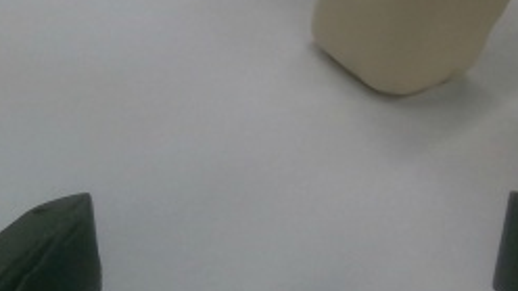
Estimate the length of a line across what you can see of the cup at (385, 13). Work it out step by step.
Physical size ~ 9.9 cm
Opposite edges: (314, 13), (502, 13)
Size in pixels = 502 - 314 = 188 px
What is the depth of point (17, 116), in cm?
21.1
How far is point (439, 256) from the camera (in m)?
0.182
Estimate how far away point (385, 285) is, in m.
0.170
